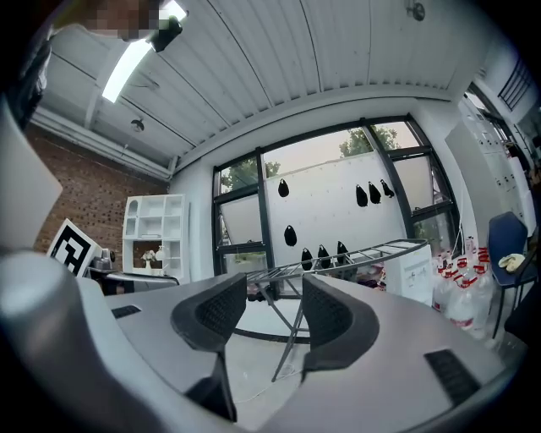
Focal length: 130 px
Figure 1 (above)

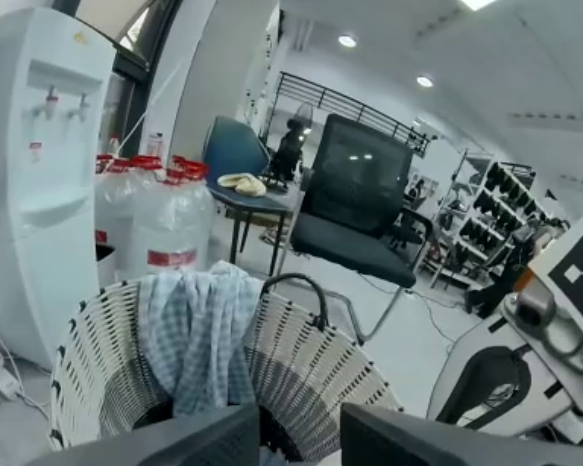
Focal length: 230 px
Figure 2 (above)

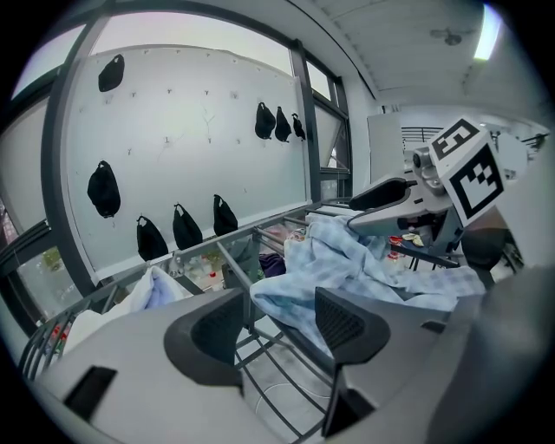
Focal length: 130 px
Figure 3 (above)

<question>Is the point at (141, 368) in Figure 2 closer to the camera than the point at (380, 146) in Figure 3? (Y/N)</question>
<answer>Y</answer>
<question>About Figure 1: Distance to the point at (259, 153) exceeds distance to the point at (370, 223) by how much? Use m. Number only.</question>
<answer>0.64</answer>
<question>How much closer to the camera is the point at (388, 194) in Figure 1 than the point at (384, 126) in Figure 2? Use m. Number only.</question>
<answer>5.44</answer>
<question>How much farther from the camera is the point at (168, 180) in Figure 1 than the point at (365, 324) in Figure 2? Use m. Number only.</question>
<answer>0.95</answer>
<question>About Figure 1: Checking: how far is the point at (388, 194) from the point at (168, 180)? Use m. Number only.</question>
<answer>3.57</answer>
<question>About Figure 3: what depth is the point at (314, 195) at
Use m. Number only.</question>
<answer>1.17</answer>
